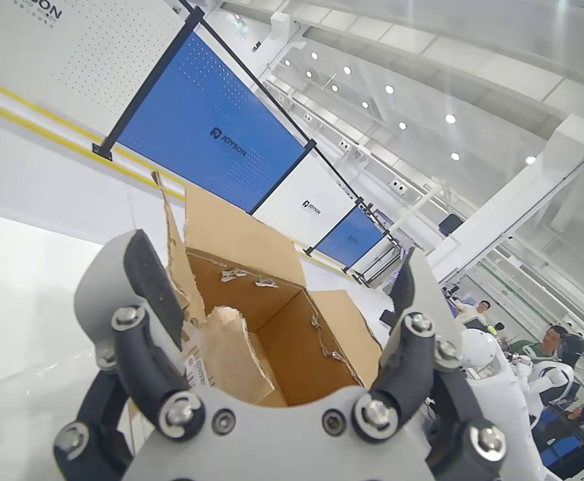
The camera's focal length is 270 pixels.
Prompt: Depth to the box @ (273, 321), please. (Unit: meters)
Response: ~0.58 m.

Prompt: depth check: pixel (439, 130) vs pixel (44, 89), which is farther
Response: Pixel (439, 130).

Prompt: Tell me how far it is between the box @ (273, 321) and pixel (469, 428). (Unit: meters)
Response: ~0.53 m.

Prompt: Is pixel (469, 428) farther from the camera than pixel (376, 105), or is it the other way around?
Response: Pixel (376, 105).

Prompt: farther from camera: pixel (163, 148) than pixel (309, 9)?
Response: Nope.

Prompt: Estimate how far from the lens pixel (284, 11) is. (Unit: meters)
Response: ~7.05 m.

